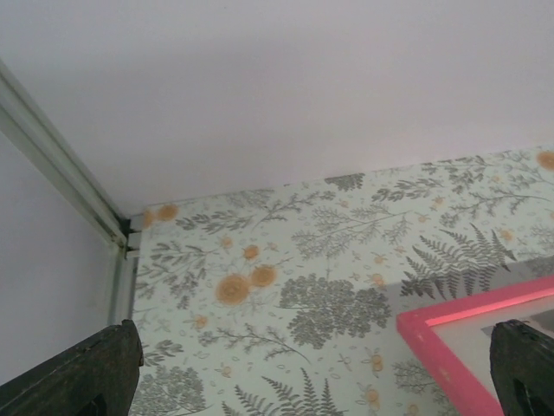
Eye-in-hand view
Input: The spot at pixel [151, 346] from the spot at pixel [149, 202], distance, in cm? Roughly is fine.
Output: 21 centimetres
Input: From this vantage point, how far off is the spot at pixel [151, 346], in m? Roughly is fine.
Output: 0.44 metres
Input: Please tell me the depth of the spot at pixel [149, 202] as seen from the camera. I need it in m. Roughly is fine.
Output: 0.55 metres
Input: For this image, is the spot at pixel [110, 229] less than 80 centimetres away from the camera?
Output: yes
